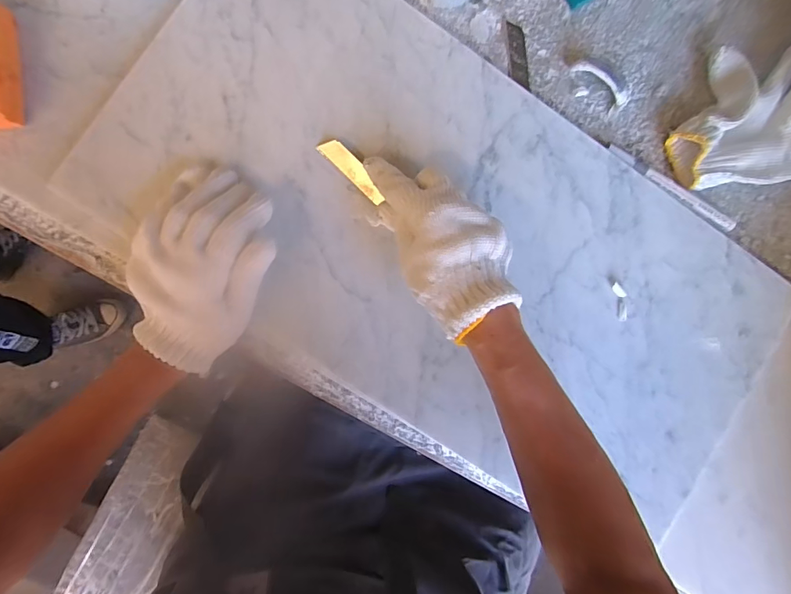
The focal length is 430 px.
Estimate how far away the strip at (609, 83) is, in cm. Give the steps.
Opposite edges: (576, 62), (626, 103)
True size ≈ 6.1 cm
Size in the image = sqrt((626 - 576)^2 + (103 - 62)^2) = 65 px
Distance from the camera = focal length * true size / size in the image = 430 * 6.1 / 65 = 40.4 cm
